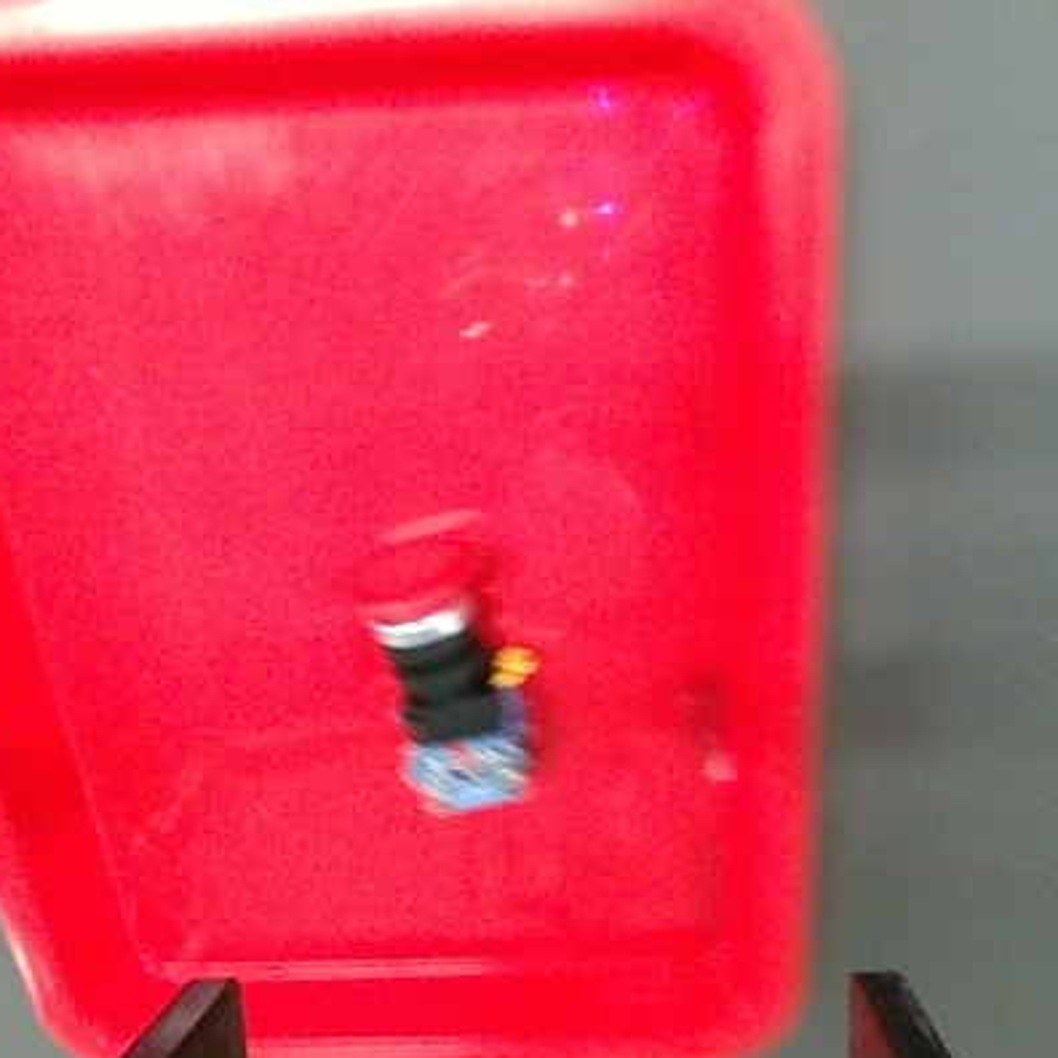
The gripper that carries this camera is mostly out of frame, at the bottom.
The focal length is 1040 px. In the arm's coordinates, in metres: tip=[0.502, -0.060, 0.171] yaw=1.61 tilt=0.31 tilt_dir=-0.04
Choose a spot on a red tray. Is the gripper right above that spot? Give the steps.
Red tray: at (527, 1056)
Going straight down, the gripper lands at: (597, 626)
Gap right in the image ≈ -0.028 m
Gap up in the image ≈ -0.158 m
Image right, in the arm's axes = (cos(yaw), sin(yaw)) = (cos(1.61), sin(1.61)) = (-0.039, 0.999)
Image up, in the arm's axes = (-sin(yaw), cos(yaw)) = (-0.999, -0.039)
Move = gap right × image right + gap up × image up = -0.028 × (-0.039, 0.999) + (-0.158) × (-0.999, -0.039) = (0.159, -0.022) m
Goal = tip + move = (0.502, -0.060) + (0.159, -0.022) = (0.661, -0.082) m
Distance to move = √(0.159² + (-0.022)²) = 0.161 m
Lined up (within 0.02 m)? 0.161 ≥ 0.02, so no
